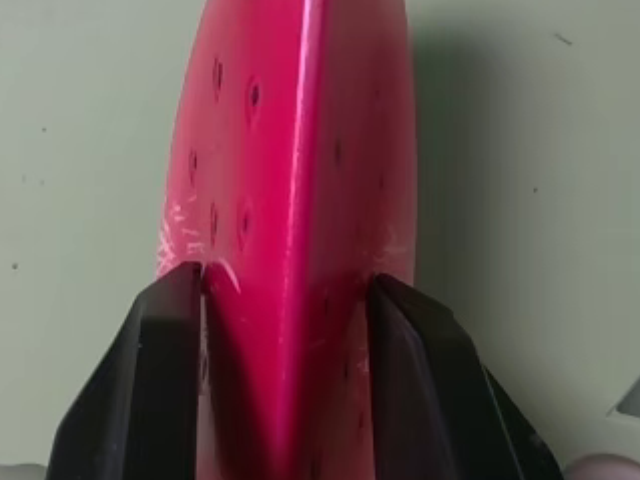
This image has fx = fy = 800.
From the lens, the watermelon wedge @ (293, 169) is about 9.9cm away.
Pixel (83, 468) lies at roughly 8.3cm from the camera.
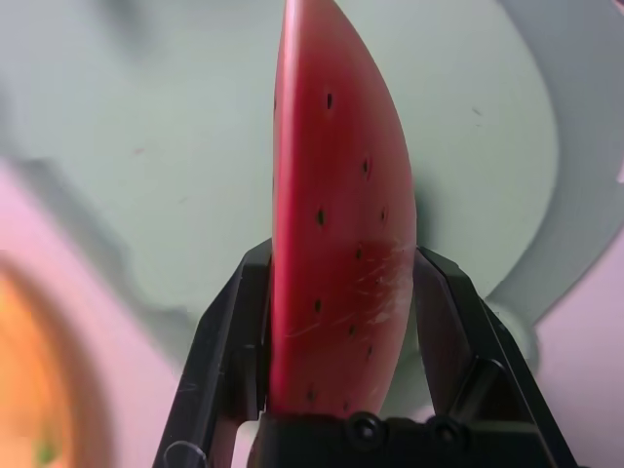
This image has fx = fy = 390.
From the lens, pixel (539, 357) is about 14.4cm away.
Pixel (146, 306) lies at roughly 19.2cm from the camera.
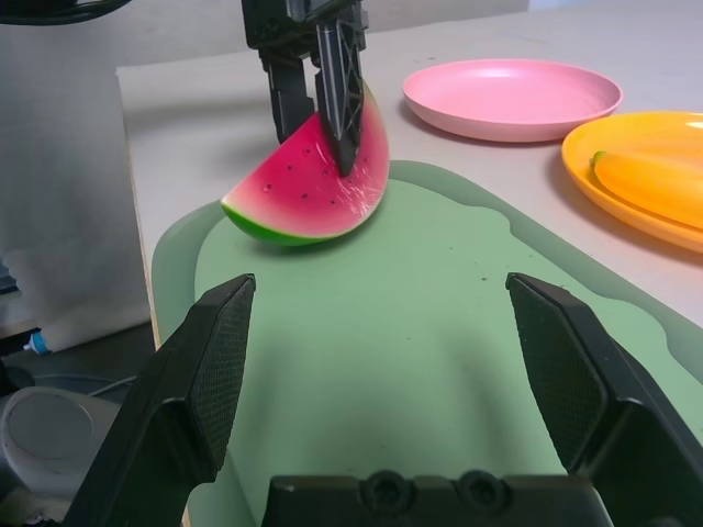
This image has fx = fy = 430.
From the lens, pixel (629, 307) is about 21.1cm away.
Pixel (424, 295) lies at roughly 22.8cm from the camera.
